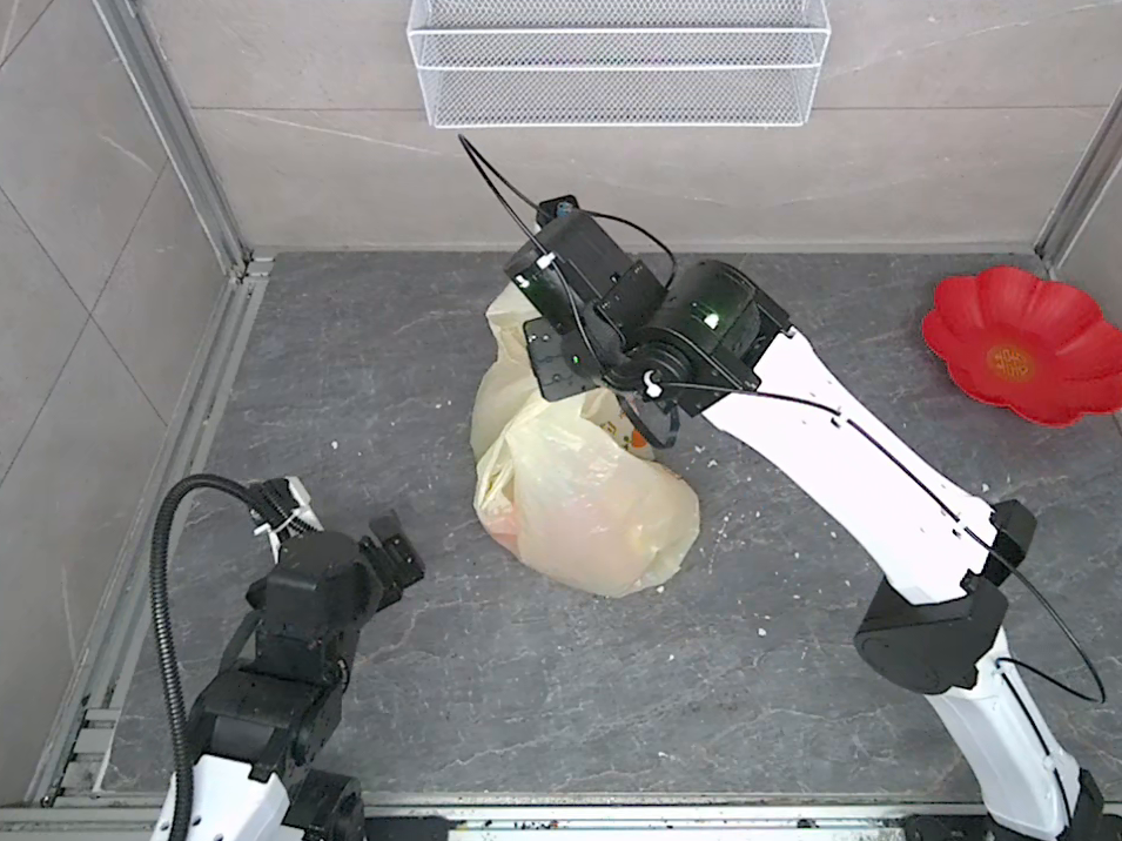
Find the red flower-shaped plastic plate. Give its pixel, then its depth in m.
(1036, 348), 1.123 m
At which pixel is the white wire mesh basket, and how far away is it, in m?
(750, 58), 0.898 m
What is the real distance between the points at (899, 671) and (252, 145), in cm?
97.7
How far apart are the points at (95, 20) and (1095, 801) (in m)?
1.21
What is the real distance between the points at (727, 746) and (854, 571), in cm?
23.3
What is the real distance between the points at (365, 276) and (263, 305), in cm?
14.2
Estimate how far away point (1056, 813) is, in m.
0.62
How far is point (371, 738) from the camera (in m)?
0.82
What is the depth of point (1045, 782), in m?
0.62
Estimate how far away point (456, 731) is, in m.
0.83
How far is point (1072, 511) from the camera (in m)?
0.97
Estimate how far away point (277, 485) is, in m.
0.71
